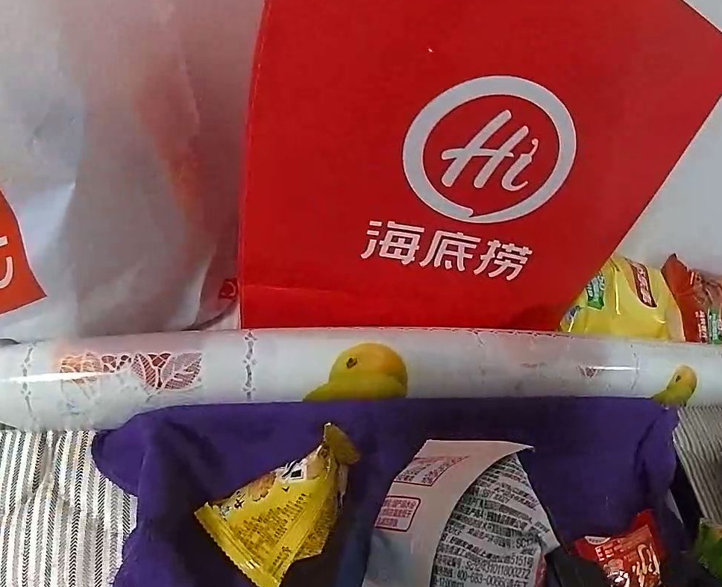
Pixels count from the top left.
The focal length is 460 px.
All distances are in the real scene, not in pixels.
### How far does the point at (264, 130) sit from the point at (458, 277)? Reply in plain English.
The distance separating the point at (458, 277) and the point at (264, 130) is roughly 14 cm.

### Between the white packet at (474, 542) and the point at (261, 389), how far is it? Reply in plain English.
The white packet at (474, 542) lies at a distance from the point at (261, 389) of about 15 cm.

### Work out how far the white packet at (474, 542) is from the camera's viewpoint. Reply in plain English.
The white packet at (474, 542) has a depth from the camera of 9 cm.

